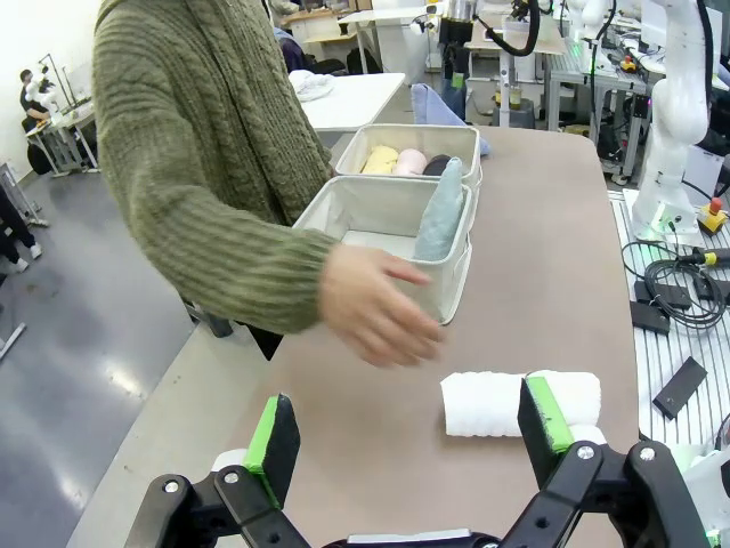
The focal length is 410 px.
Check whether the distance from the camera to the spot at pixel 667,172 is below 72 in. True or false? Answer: True.
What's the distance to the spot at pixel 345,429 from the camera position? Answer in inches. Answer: 22.6 in.
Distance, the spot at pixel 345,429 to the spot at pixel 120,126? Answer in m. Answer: 0.516 m.
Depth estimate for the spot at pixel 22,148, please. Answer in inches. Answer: 153.5 in.
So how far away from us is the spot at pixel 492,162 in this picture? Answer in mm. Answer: 1011 mm.
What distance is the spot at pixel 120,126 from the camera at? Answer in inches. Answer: 17.1 in.
